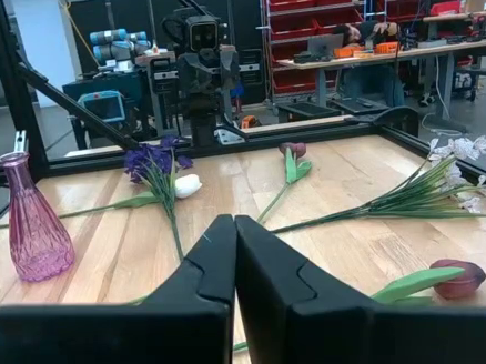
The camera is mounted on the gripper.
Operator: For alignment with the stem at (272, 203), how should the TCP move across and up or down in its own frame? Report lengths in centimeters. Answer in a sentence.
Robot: You'd move 9.1 centimeters right and 17.6 centimeters down.
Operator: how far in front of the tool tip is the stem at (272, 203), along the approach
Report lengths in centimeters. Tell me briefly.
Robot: 36.8 centimeters.
